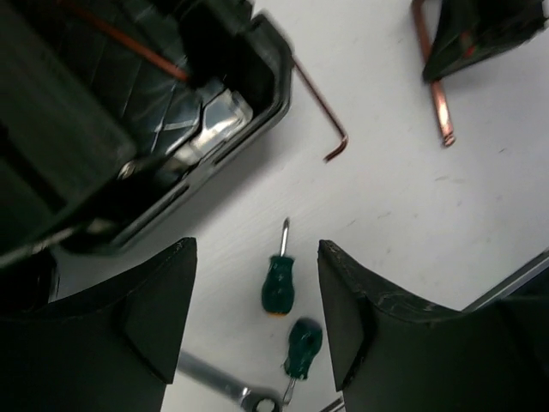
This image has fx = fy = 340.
The distance from the camera to point [129, 107] is 335mm.
In camera coordinates, point [70, 270] has a depth of 333mm.
The distance between the camera and point [318, 205] comes out to 363mm.
The estimated depth of point [64, 18] from the camera is 327mm.
The distance between the lens and point [155, 86] is 338mm.
Between point [70, 270] and point [64, 18], the distance is 249mm.
